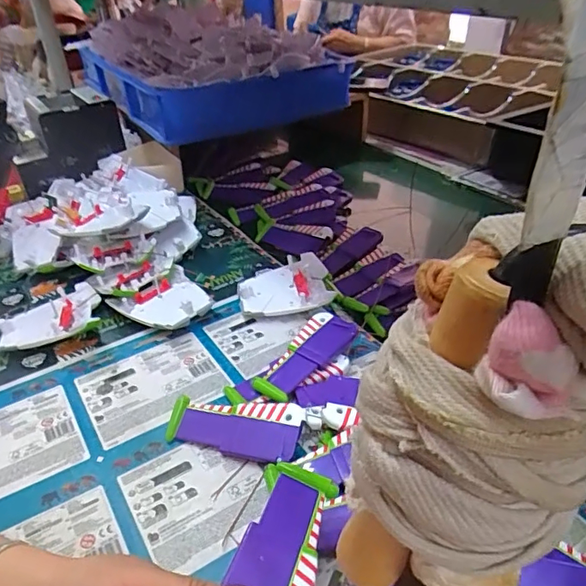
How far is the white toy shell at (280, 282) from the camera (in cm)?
60.2
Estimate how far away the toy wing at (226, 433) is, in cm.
44.2
